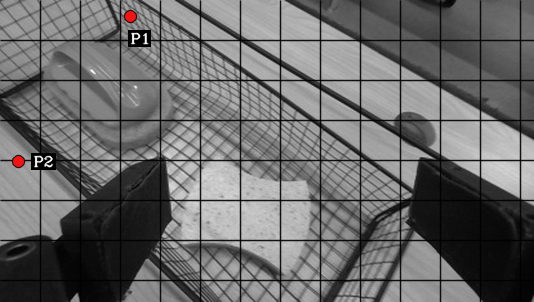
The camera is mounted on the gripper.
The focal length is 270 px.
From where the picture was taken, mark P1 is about thirty-four centimetres away.
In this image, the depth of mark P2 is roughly twenty-five centimetres.
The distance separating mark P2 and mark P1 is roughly twenty-one centimetres.
